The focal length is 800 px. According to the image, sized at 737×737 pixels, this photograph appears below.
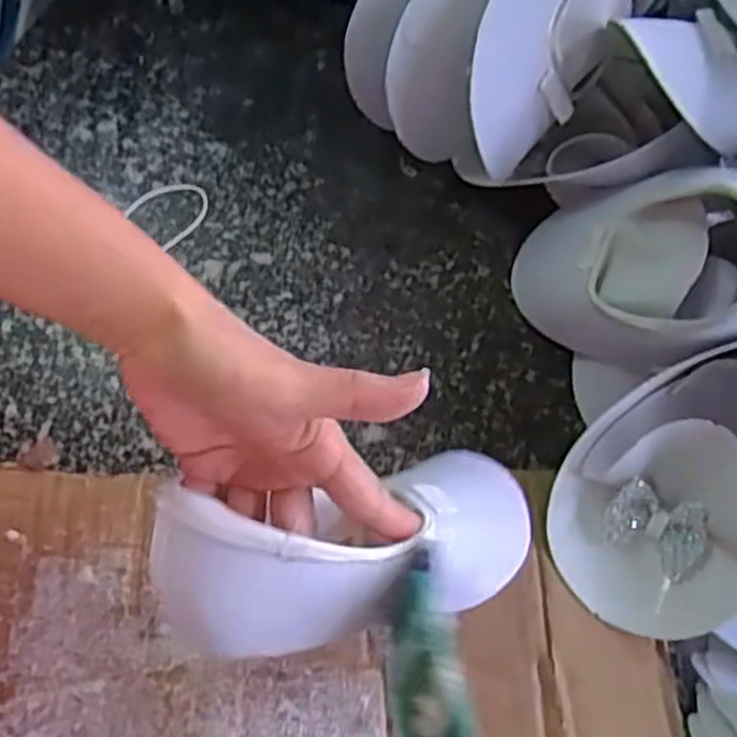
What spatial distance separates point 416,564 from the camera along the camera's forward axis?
305 mm

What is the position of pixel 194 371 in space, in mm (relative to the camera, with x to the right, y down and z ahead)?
(-62, 1, 282)

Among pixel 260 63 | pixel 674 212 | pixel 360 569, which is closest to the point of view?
pixel 360 569

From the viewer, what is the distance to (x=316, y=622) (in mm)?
304

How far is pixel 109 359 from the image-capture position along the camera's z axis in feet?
1.466

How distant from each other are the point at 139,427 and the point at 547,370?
231mm

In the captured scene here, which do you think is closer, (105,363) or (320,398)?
(320,398)

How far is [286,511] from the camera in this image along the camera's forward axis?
1.033 ft

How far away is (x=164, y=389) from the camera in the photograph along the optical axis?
0.299 meters

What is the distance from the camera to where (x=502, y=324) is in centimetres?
47.0

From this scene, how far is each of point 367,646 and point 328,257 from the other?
0.225 meters

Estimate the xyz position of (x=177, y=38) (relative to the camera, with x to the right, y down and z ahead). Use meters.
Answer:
(-0.125, -0.217, 0.534)

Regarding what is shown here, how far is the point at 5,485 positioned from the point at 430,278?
261 mm

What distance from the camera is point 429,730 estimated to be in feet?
0.887

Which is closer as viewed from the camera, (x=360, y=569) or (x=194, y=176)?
(x=360, y=569)

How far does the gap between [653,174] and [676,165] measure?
0.49 inches

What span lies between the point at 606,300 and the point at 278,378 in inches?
8.70

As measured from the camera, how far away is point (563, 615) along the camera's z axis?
0.394 meters

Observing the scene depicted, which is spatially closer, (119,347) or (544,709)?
(119,347)

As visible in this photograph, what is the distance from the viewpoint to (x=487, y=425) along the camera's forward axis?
443mm

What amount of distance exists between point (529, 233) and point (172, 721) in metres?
0.336

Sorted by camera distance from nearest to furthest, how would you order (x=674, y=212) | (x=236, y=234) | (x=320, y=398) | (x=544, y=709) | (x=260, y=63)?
(x=320, y=398) < (x=544, y=709) < (x=674, y=212) < (x=236, y=234) < (x=260, y=63)

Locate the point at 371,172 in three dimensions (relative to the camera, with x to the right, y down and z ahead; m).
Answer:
(0.002, -0.123, 0.508)
